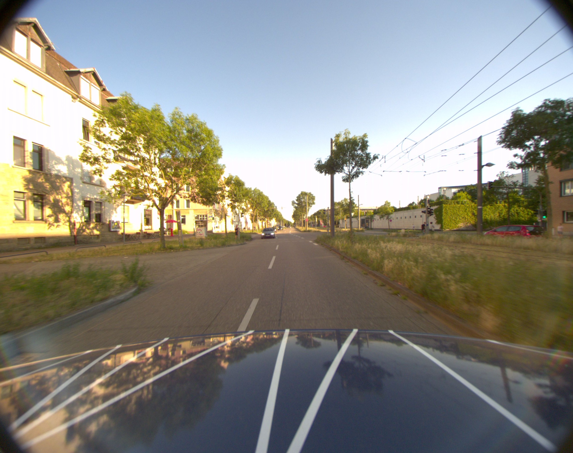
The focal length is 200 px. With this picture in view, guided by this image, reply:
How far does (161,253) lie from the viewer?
12.4m

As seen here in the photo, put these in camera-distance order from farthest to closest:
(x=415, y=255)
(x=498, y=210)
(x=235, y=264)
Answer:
(x=498, y=210) > (x=235, y=264) > (x=415, y=255)

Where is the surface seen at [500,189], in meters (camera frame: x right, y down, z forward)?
(25.03, -4.59, 23.64)

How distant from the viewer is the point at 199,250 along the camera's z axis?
13884 mm

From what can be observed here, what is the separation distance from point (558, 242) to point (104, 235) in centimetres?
3108

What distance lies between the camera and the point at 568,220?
24.4 m

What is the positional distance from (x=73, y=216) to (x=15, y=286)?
45.9 ft

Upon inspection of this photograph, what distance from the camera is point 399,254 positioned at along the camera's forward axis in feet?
23.4

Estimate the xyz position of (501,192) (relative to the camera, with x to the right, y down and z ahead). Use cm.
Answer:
(2673, -455, 2518)

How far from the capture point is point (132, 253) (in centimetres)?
1204

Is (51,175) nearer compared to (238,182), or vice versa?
(51,175)

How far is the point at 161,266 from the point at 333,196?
12.7 metres

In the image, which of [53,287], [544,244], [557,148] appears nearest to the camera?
[53,287]

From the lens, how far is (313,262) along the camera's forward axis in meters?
8.55

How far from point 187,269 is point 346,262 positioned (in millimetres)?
6520

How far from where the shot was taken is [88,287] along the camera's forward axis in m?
5.23

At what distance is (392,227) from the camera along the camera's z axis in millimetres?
55291

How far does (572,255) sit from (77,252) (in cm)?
2500

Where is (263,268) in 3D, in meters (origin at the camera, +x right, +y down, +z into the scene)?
(-0.96, 1.59, 7.99)

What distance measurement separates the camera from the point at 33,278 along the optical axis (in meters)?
6.80

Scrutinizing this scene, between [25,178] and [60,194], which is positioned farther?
[60,194]

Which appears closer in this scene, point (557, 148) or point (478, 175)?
point (557, 148)

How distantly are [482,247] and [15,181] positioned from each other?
2831 centimetres
